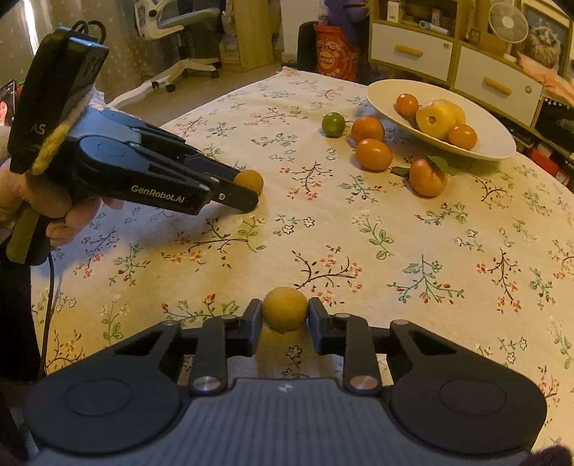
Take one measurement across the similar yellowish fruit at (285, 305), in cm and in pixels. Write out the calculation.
Physical size ≈ 2.5 cm
Endpoints: (285, 286), (285, 332)
Apparent size = 332 - 286 = 46 px
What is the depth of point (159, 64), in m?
1.573
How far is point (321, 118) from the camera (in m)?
0.320
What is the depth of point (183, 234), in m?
0.211
